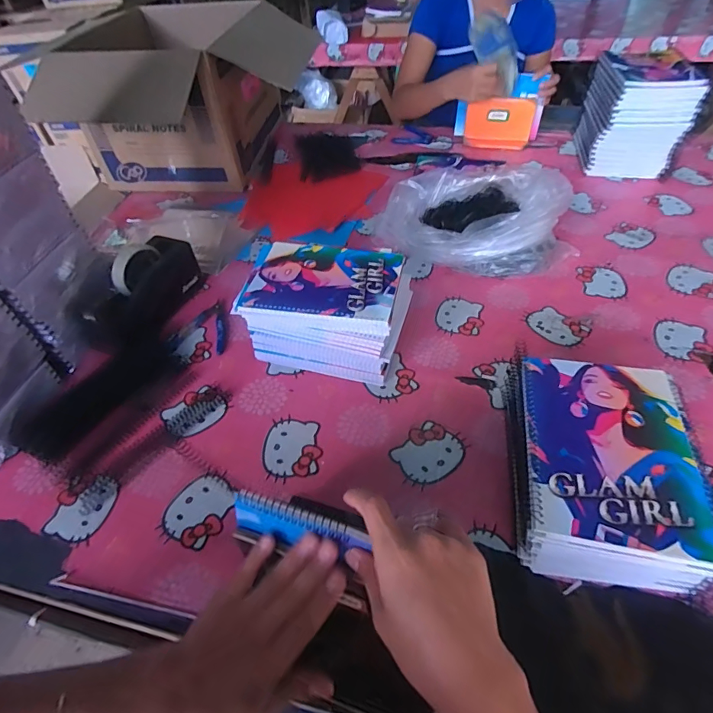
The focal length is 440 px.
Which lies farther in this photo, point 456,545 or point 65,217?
point 65,217

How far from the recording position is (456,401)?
1.975 ft

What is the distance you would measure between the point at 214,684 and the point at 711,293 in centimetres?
84.9

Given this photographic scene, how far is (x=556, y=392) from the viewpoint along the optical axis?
479 mm

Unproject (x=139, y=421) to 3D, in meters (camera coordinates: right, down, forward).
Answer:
(-0.300, 0.088, 0.612)

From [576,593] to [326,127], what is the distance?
4.078 feet

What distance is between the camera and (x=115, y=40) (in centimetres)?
115.0

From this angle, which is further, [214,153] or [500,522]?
[214,153]

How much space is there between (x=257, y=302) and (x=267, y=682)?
395mm

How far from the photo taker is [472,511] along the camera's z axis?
0.51 meters

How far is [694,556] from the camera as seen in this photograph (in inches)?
14.65

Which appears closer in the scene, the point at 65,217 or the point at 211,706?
the point at 211,706

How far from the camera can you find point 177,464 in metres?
0.57

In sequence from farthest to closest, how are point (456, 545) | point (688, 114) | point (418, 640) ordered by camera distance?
point (688, 114) > point (456, 545) > point (418, 640)

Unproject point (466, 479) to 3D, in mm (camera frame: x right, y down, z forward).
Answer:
(130, 143, 532)

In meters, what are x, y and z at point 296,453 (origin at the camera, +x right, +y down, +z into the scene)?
(-0.076, 0.120, 0.568)

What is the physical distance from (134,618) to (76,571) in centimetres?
8.7

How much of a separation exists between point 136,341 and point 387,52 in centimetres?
198.5

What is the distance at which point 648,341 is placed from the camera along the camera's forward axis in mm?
654

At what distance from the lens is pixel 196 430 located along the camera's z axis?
600mm

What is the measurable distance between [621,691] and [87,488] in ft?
1.95

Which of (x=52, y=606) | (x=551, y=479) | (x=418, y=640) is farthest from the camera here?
(x=52, y=606)

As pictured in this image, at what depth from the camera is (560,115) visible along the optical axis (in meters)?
2.00
